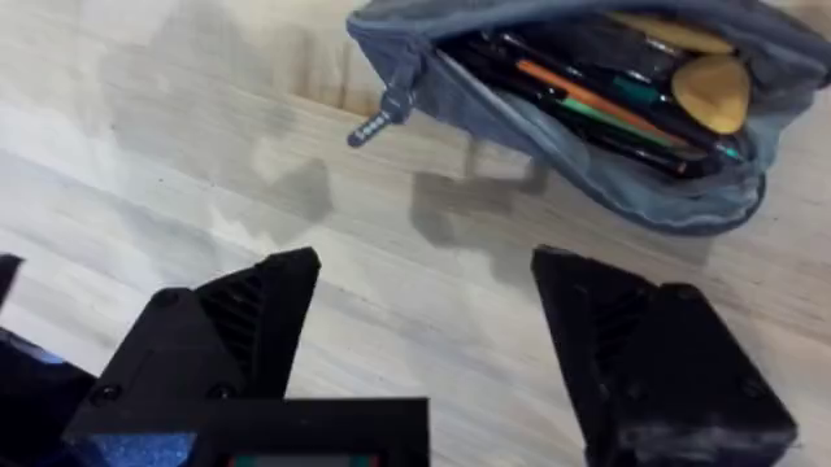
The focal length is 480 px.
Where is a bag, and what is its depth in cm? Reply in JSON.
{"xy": [520, 130], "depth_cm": 21.3}
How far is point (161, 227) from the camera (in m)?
0.43
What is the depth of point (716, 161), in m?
0.24
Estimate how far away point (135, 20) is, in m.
0.38
